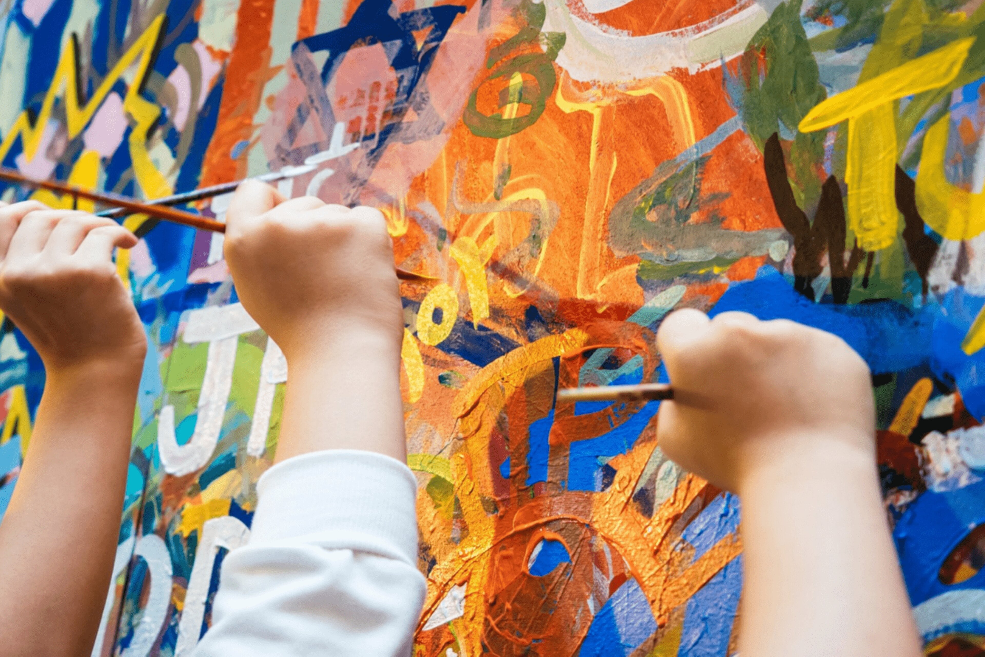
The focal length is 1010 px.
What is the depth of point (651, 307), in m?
0.617
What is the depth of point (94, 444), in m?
0.595
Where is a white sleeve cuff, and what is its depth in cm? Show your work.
Position in the image: (340, 504)
Endpoints: (259, 496), (415, 510)
Apparent size = sqrt((415 - 259)^2 + (510 - 496)^2) = 157 px
Real size ≈ 7.0 cm
Distance = focal length * real size / apparent size = 1010 * 7.0 / 157 = 45.0 cm
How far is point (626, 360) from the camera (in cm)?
61.9
